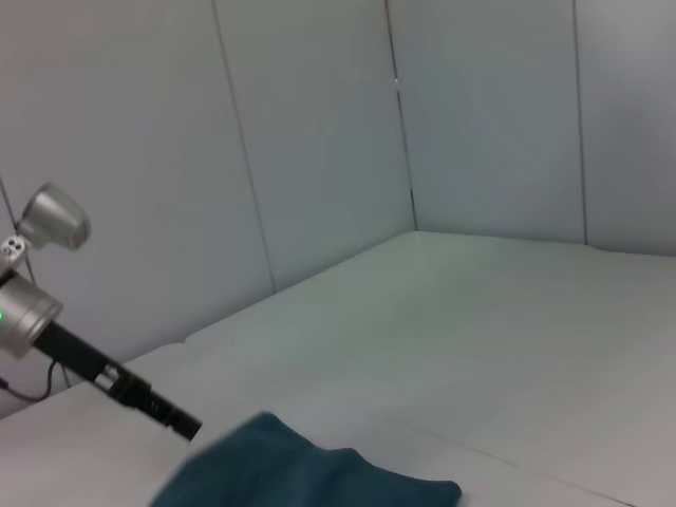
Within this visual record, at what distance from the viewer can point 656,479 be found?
1.786ft

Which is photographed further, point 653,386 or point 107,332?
point 107,332

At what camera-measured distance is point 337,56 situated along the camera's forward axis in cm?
121.7

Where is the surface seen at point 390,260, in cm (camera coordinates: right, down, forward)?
(9.1, 0.9, 125.1)

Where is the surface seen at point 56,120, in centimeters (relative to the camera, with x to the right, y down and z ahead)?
(-39.8, -18.7, 89.4)

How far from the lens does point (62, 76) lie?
0.890 metres

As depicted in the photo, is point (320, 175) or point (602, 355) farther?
point (320, 175)

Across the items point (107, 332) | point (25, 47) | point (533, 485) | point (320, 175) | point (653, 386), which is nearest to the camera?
point (533, 485)

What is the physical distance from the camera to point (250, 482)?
0.622 metres

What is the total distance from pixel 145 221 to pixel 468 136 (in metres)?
0.627

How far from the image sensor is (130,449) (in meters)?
0.747

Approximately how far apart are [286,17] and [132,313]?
1.870 ft

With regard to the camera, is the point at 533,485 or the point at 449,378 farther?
the point at 449,378

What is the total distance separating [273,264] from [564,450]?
69.7 centimetres

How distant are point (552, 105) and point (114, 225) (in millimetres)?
738

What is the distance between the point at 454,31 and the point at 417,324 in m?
0.582

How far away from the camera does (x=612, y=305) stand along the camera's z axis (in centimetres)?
88.3

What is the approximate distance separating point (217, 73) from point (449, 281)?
51.6cm

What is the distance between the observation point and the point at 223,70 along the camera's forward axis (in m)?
1.057

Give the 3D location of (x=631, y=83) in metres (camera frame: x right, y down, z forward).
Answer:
(0.434, -0.260, 0.977)

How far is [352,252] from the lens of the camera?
52.08 inches

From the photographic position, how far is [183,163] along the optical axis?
1.034 m

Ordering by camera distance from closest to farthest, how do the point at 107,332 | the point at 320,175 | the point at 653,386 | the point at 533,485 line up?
the point at 533,485
the point at 653,386
the point at 107,332
the point at 320,175
